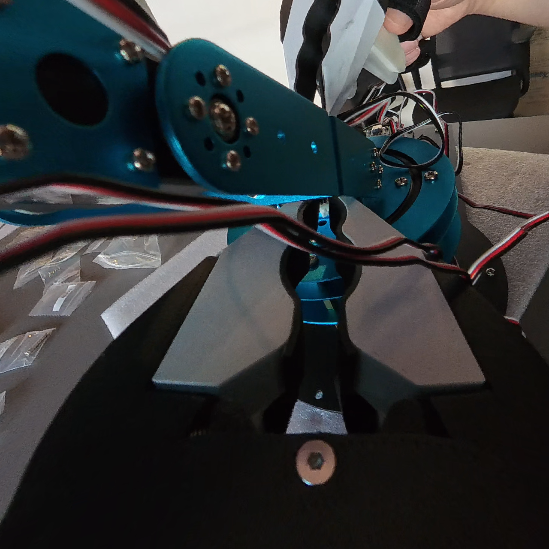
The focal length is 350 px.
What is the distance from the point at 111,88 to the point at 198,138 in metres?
0.01

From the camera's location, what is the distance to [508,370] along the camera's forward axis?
0.06 meters

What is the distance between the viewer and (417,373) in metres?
0.07

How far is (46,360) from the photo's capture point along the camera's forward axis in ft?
1.07

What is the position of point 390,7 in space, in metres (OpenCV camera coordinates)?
(0.065, -0.152, 0.166)

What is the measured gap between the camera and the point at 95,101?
0.04 metres

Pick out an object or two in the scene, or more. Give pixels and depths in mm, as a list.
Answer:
- blue base column (318, 300): 149 mm

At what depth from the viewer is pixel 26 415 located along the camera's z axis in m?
0.29

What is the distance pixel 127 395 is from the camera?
0.237ft

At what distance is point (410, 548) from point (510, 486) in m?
0.02

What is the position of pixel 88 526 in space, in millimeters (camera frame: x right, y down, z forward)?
(-23, 31, 54)

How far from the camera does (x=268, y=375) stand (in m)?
0.07

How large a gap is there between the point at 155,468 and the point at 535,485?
5.5cm

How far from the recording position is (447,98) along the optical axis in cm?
169.1
